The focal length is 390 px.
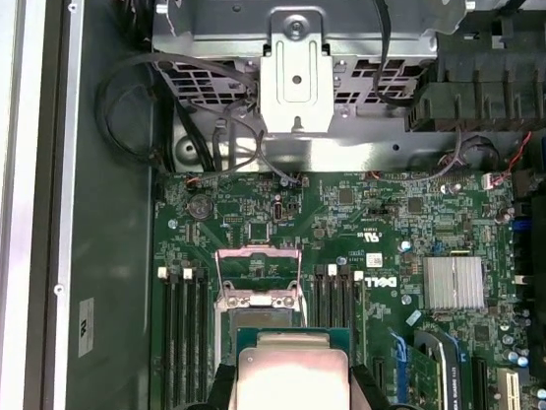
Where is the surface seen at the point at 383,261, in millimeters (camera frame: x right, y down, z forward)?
(92, 47, 324)

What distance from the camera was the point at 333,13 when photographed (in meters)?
0.26

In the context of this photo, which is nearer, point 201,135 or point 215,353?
point 215,353

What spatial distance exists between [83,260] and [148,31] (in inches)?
6.32

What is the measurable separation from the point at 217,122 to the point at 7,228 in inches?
8.43

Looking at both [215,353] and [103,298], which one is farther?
[215,353]

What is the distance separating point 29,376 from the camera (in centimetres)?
16.9

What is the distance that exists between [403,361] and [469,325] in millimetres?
65

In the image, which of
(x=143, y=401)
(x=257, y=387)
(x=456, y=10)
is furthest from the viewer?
(x=143, y=401)

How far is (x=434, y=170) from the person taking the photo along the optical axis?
0.33 meters

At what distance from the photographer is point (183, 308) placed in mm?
318

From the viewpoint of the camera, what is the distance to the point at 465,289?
311 mm

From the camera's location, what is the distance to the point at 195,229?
0.33 meters

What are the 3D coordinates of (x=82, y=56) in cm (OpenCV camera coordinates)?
(-9.4, -7.3, 19.2)

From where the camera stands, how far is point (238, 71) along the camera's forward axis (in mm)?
258

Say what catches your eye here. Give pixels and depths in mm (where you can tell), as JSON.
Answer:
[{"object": "white sticker", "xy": [87, 329], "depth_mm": 215}, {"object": "cpu cover", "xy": [241, 253]}, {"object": "motherboard", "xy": [388, 230], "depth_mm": 327}]

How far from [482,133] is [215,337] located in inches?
11.07

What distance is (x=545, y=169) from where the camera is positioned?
30.6 cm
